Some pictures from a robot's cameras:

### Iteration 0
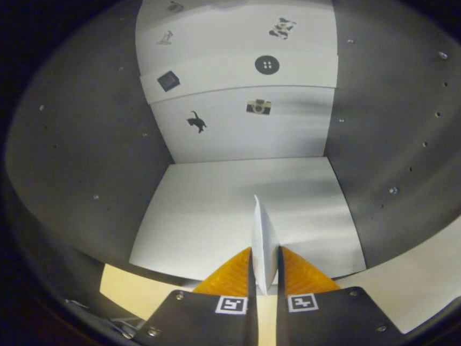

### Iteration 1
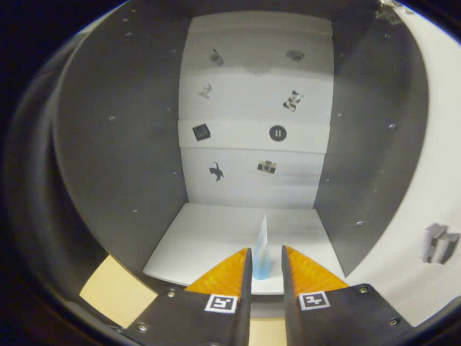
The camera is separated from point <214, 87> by 371 mm.
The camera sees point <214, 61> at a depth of 345 mm.
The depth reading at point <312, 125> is 363 mm.
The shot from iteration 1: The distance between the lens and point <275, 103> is 362 mm.
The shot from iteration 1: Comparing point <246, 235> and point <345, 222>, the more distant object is point <246, 235>.
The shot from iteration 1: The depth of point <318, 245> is 294 mm.
